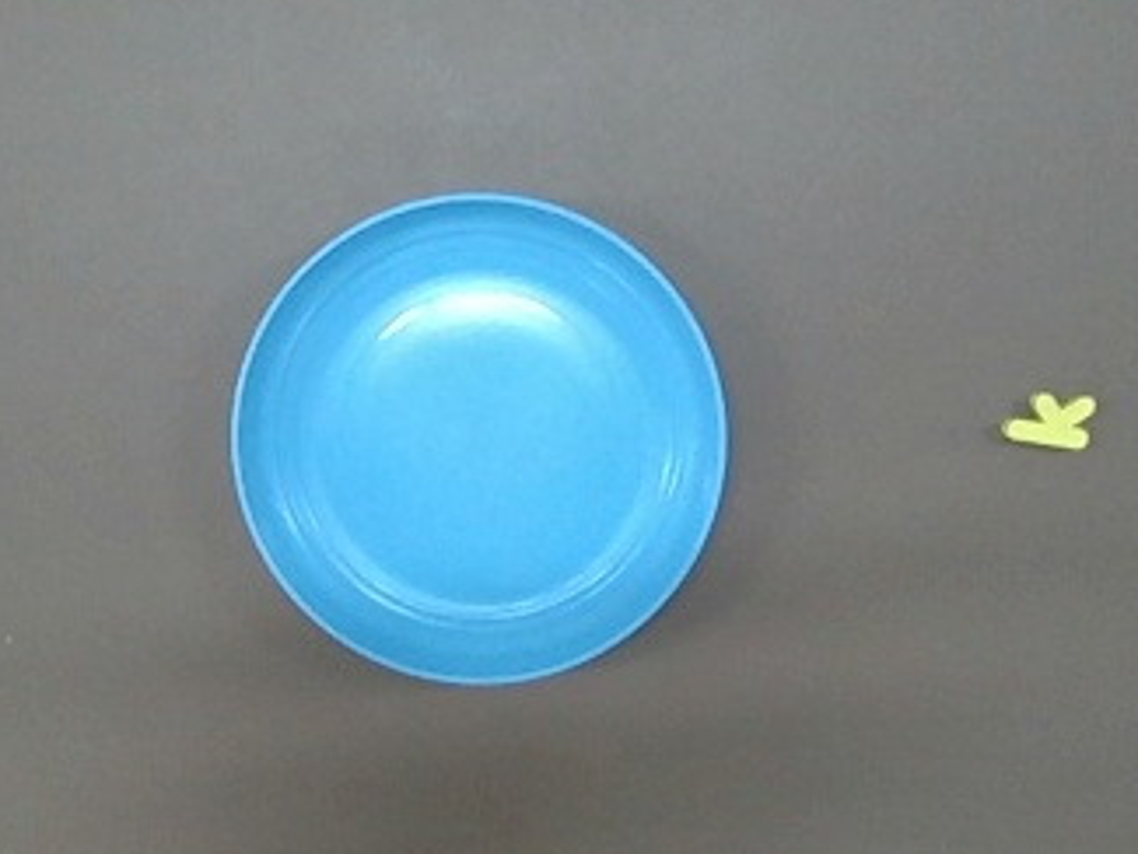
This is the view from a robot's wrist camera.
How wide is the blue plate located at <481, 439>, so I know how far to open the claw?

19.7cm or so.

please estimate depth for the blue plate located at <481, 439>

Around 55.9cm.

